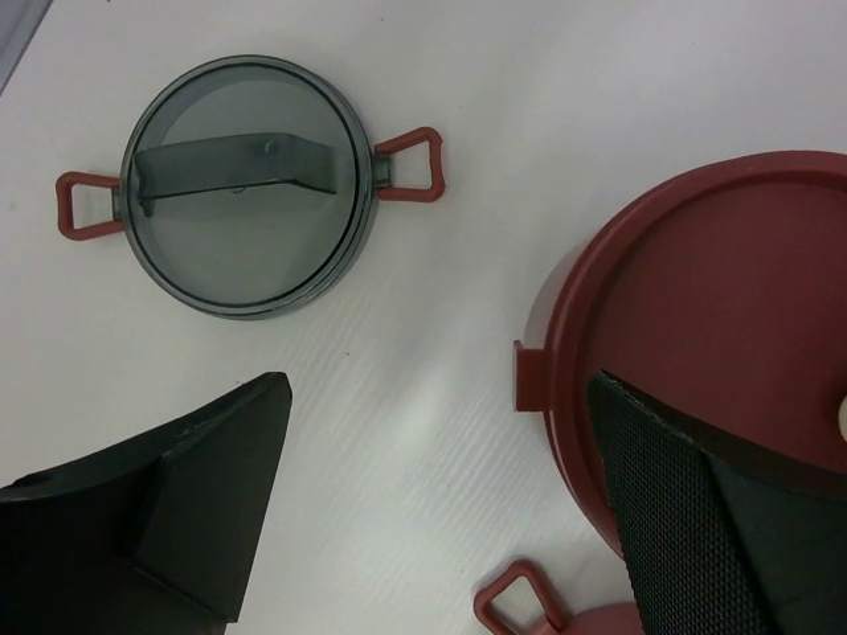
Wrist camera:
Projected onto the approach axis, the distance from the fingertips to the red handle at (404,142) comes to 0.16 m.
Projected onto the approach axis, the distance from the fingertips to the lid at (248,175) comes to 0.12 m.
The lateral offset of the lid at (248,175) from the gripper fingertips is 0.09 m to the left.
